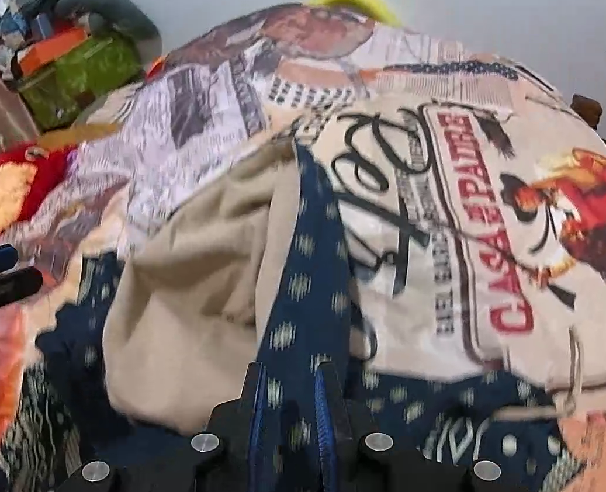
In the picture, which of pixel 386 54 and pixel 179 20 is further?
pixel 179 20

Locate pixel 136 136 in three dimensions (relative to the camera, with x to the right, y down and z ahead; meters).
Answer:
(-0.256, -0.175, 0.499)

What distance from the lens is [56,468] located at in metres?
0.211

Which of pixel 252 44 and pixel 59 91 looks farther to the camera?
pixel 59 91

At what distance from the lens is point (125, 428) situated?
0.769 ft

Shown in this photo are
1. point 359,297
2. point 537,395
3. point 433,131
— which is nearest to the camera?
point 537,395

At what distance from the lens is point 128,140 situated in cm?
49.9

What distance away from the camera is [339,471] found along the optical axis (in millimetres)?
66

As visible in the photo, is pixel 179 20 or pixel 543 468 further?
pixel 179 20

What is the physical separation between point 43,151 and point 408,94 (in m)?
0.659

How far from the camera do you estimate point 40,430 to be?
0.820 ft

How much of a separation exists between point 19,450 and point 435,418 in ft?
1.263

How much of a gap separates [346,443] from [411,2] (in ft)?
4.503

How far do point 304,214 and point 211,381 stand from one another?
110 mm

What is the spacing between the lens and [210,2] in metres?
1.195

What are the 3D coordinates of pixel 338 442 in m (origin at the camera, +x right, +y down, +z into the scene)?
(0.009, 0.046, 0.075)

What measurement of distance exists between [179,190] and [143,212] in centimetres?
4.7

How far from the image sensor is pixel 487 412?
15.2 centimetres

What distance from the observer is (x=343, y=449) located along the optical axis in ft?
0.237

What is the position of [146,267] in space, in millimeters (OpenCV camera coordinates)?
(-105, 13, 227)

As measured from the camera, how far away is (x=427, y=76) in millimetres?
450

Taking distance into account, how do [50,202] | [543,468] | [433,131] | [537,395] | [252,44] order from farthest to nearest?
[252,44] > [50,202] > [433,131] > [537,395] > [543,468]

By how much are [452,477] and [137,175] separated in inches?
20.73
